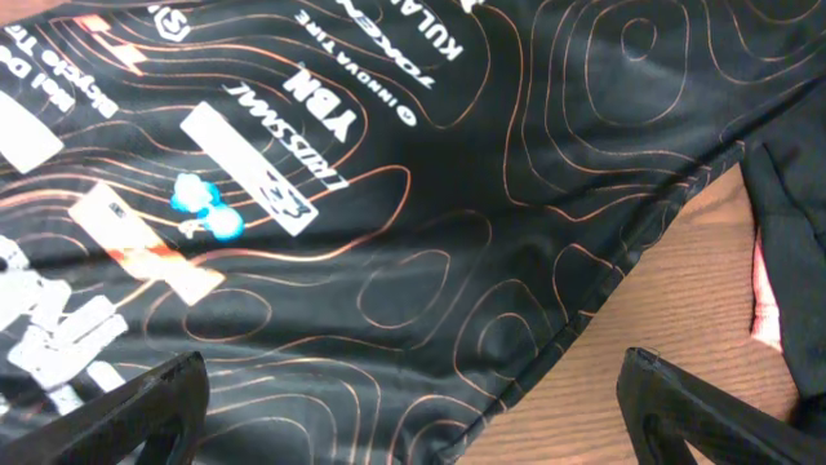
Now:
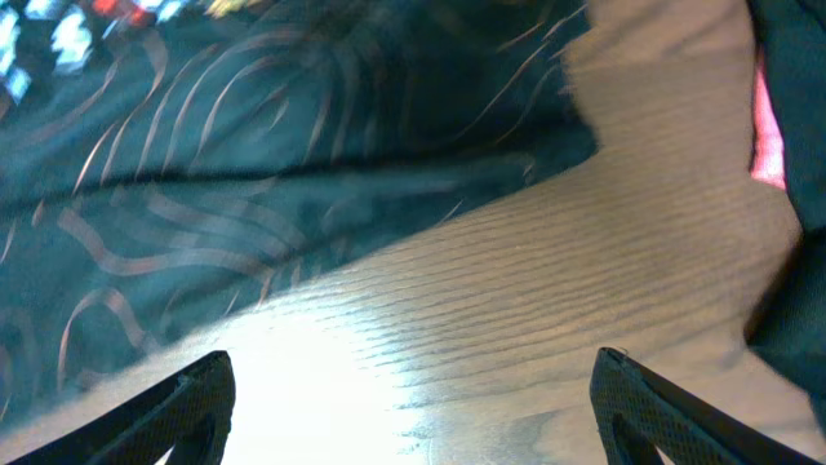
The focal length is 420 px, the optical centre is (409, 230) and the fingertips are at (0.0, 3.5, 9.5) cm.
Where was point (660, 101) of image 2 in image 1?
[673, 260]
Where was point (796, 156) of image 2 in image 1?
[791, 326]
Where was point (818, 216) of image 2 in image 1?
[813, 384]
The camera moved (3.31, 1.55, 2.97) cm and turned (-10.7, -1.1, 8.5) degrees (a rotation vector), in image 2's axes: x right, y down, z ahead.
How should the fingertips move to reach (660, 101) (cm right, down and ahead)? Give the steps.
Match in image 1: (673, 260)
Lens distortion: small
Without the rotation = (673, 260) rotated by (10.7, 1.1, -8.5) degrees = (684, 140)
Disparity in y = 140 - 101 = 39 px
Pixels from centre = 140 - 230 = -90 px
Depth = (focal length * move down - pixels from centre * move ahead) / disparity = (420 * 1.55 - (-90) * 2.97) / 39 = (651 - (-267.3)) / 39 = 918.3 / 39 = 23.5 cm
Right of the camera: about 14.2 cm
Down from the camera: about -7.3 cm
Offset = (right, down, depth) - fingertips = (14.2, -7.3, 23.5) - (0.0, 3.5, 9.5) = (14.2, -10.8, 14.0) cm
Would closing now pinch that exact spot? no
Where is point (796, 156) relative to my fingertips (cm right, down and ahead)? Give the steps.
Match in image 1: (791, 326)
Lens distortion: small
Without the rotation = (791, 326) rotated by (10.7, 1.1, -8.5) degrees = (805, 189)
Disparity in y = 189 - 156 = 33 px
Pixels from centre = 189 - 230 = -41 px
Depth = (focal length * move down - pixels from centre * move ahead) / disparity = (420 * 1.55 - (-41) * 2.97) / 33 = (651 - (-121.77)) / 33 = 772.77 / 33 = 23.4 cm
Right of the camera: about 21.9 cm
Down from the camera: about -4.2 cm
Offset = (right, down, depth) - fingertips = (21.9, -4.2, 23.4) - (0.0, 3.5, 9.5) = (21.9, -7.7, 13.9) cm
Would closing now pinch that exact spot? no
